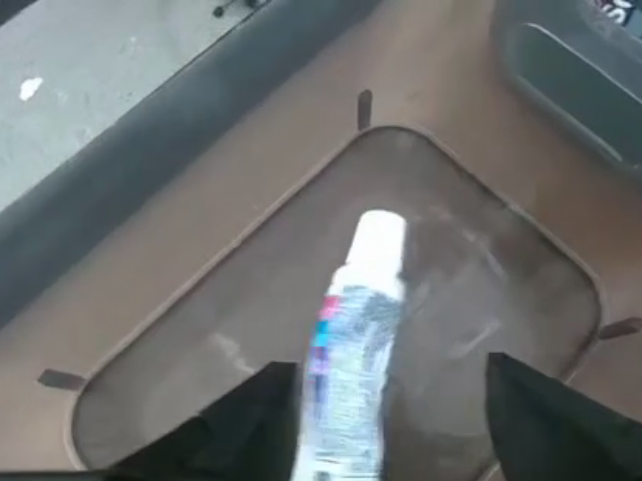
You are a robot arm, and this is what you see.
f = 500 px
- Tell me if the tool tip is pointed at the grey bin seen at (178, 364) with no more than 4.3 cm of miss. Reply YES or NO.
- NO.
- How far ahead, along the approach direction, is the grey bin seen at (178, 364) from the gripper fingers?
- 6.2 cm.
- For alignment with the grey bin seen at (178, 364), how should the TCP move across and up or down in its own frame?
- Left 7.0 cm, down 3.3 cm.
